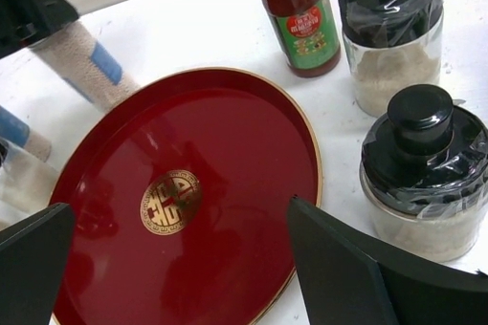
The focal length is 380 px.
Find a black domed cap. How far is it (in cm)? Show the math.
Pixel: (420, 112)
Edges: (420, 85), (420, 156)
Apparent size = 156 − 85 = 71 px
True size ≈ 3.2 cm
Distance = focal length × true size / apparent size = 380 × 3.2 / 71 = 17.1 cm
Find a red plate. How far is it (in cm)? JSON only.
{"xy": [180, 185], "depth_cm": 37.8}
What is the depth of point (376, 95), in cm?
29.7
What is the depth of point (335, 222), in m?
0.111
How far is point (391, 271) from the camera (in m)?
0.075
